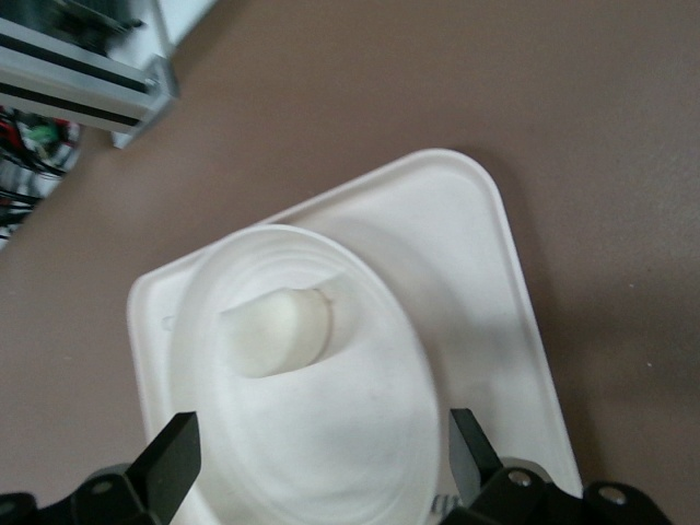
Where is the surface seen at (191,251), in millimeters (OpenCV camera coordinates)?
(-122, -10, 321)

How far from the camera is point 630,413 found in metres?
0.173

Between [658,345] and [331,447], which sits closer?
[658,345]

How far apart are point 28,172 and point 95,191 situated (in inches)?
4.77

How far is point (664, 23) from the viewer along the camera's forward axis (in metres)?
0.164

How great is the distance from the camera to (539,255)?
190mm

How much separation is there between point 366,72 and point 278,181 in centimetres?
8.6

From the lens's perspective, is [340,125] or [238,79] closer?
[340,125]

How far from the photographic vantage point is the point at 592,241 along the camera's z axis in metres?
0.179

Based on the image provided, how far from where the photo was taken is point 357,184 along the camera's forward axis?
0.745ft

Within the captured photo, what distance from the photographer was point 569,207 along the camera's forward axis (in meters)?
0.183

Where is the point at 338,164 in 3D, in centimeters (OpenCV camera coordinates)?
(-0.8, -5.8, 24.8)

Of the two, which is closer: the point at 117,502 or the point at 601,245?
the point at 117,502

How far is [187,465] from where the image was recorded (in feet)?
0.448

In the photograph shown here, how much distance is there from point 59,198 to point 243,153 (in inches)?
10.49

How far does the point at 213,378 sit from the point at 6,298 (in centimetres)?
37.6

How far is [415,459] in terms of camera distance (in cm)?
22.3

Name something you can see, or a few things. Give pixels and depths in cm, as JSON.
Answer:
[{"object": "round plate", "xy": [372, 383], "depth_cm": 23.6}, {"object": "cream tray", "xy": [492, 252], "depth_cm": 19.9}, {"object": "bun", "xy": [279, 328], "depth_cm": 24.2}]
